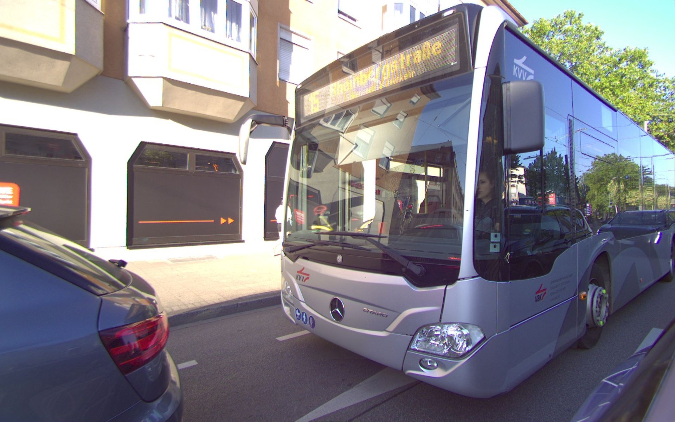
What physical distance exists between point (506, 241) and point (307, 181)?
88.7 inches

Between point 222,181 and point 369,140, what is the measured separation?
7284mm

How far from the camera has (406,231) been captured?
2884mm

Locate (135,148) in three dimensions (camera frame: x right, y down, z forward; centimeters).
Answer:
(-468, -133, 826)

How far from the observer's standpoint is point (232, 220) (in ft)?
32.6

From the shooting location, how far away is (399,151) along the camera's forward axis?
9.85 ft

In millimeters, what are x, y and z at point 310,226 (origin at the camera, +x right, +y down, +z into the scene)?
(-270, 226, 4219)

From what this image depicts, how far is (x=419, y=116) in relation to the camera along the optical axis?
9.37 ft

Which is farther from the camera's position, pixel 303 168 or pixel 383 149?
pixel 303 168

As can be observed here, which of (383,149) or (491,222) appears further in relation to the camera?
(383,149)

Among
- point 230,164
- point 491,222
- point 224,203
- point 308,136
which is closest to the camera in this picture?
point 491,222

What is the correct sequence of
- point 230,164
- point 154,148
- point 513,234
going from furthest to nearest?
1. point 230,164
2. point 154,148
3. point 513,234

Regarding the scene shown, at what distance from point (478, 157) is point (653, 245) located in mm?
5975

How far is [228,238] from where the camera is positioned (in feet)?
32.2

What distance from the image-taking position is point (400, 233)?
3.01 m

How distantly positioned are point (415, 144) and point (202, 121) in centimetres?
779

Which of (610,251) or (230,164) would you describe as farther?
(230,164)

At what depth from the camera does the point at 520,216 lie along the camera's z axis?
2680 millimetres

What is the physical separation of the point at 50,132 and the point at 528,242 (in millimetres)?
8782

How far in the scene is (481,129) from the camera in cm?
223

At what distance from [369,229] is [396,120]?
3.33 feet

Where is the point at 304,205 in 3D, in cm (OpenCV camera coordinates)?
(-35, -1, 424)

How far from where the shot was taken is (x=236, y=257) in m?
8.90
